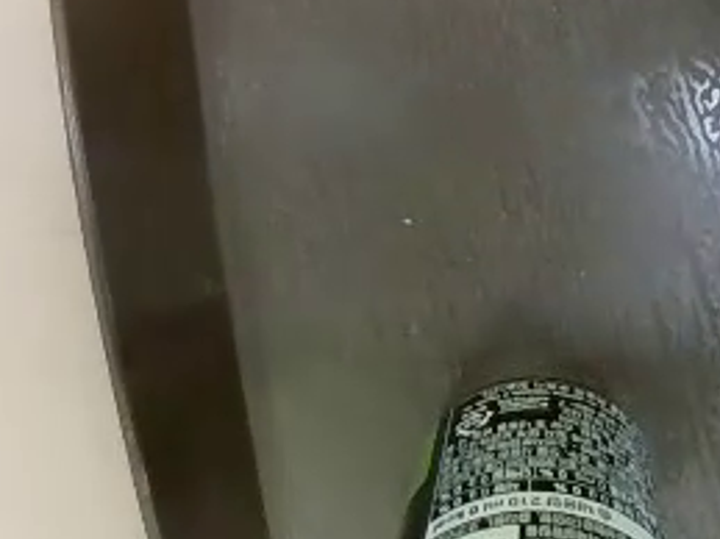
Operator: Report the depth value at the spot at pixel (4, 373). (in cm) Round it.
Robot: About 23cm
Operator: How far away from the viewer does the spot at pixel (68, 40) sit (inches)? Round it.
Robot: About 7in
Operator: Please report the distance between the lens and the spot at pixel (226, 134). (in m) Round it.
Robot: About 0.21m
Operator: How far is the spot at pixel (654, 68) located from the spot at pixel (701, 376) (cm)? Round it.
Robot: About 7cm
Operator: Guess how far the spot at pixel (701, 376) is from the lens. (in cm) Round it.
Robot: About 20cm
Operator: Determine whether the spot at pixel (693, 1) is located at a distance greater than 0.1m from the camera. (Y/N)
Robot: Y
